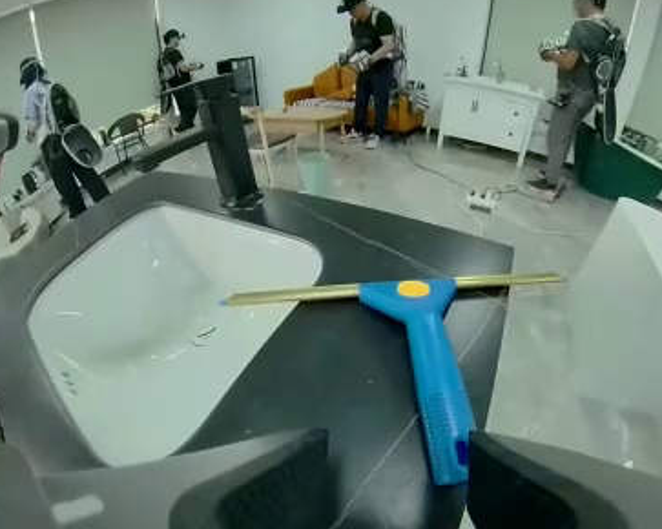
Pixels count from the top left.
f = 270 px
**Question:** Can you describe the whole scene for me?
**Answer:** A blue-handled squeegee lies across a black countertop beside a white sink with a dark faucet. Behind it, several people wearing caps and backpacks stand around a bright room with an orange sofa, a wooden table and a white cabinet. Two dark gripper fingers show at the bottom edge.

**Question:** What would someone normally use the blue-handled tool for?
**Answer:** It is normally used to wipe water off smooth surfaces such as glass.

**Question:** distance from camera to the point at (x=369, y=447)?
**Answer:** 156 mm or so.

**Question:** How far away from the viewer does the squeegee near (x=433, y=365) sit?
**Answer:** Estimated at 165 mm.

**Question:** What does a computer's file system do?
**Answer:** It organizes how data is stored on a drive so that files can be found, read and saved.

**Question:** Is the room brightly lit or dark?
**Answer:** Brightly lit

